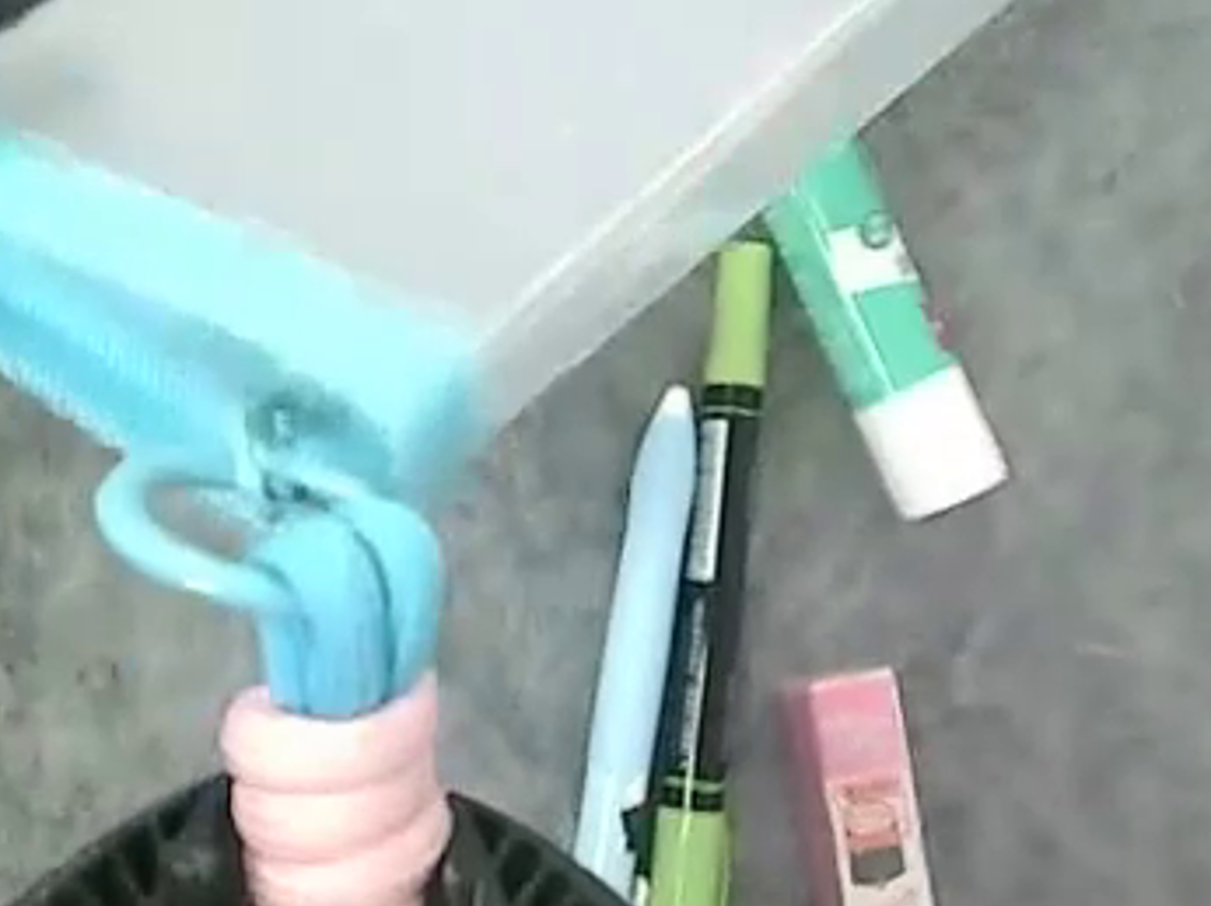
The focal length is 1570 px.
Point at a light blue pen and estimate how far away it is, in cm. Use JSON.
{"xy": [631, 641], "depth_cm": 27.4}
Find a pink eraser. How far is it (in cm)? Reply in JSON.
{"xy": [866, 837], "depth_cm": 27.3}
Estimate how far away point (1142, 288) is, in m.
0.298
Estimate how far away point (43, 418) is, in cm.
26.6
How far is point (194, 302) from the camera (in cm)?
14.3
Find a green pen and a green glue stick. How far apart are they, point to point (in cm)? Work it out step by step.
Green pen: at (712, 627), depth ≈ 27.5 cm
Green glue stick: at (883, 344), depth ≈ 27.1 cm
Gap across the image ≈ 5.7 cm
Depth gap = 27.5 - 27.1 = 0.4 cm
Straight-line distance = sqrt(gap across the image^2 + depth gap^2) = sqrt(5.7^2 + 0.4^2) = 5.7 cm
